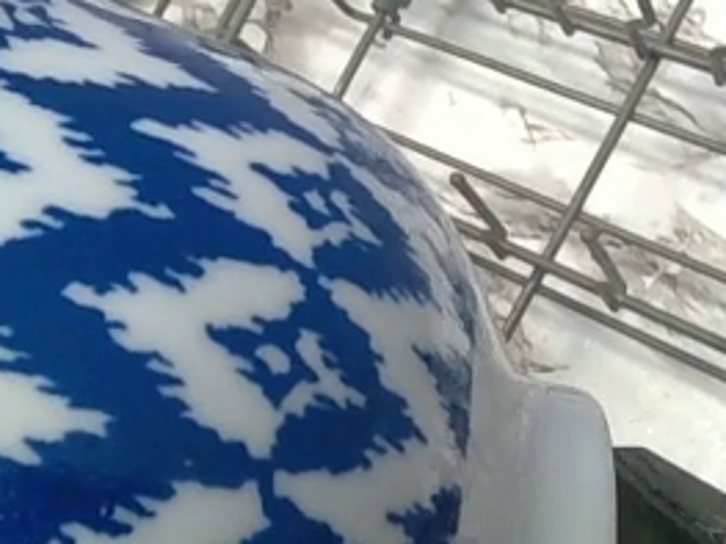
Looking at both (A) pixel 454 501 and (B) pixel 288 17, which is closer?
(A) pixel 454 501

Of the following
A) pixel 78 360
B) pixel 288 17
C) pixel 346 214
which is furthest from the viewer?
pixel 288 17

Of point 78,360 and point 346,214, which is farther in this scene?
point 346,214

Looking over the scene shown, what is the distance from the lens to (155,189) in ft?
0.27

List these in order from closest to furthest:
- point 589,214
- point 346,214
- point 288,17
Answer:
point 346,214
point 589,214
point 288,17

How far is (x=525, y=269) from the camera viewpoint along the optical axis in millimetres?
423

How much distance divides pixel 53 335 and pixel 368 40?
404 millimetres

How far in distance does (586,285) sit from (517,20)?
0.12m

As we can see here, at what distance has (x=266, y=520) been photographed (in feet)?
0.24

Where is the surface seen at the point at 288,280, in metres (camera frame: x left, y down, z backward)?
(0.006, 0.001, -0.083)

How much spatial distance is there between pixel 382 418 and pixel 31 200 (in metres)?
0.03

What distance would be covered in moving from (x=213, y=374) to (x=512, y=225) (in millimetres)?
360

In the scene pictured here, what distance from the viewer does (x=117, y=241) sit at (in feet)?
0.25

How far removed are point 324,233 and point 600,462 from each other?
0.133 feet

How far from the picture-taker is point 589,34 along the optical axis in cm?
42.3

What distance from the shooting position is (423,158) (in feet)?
1.48

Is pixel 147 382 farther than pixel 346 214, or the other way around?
pixel 346 214

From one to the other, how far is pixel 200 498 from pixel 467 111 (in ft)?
1.28

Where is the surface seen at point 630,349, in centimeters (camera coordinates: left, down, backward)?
(-9.6, 2.8, -39.7)

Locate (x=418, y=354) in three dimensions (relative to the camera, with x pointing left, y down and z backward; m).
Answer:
(-0.005, 0.007, -0.091)

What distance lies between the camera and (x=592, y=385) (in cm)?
39.8

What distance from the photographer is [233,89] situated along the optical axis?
97 mm

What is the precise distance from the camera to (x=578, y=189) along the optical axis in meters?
0.41
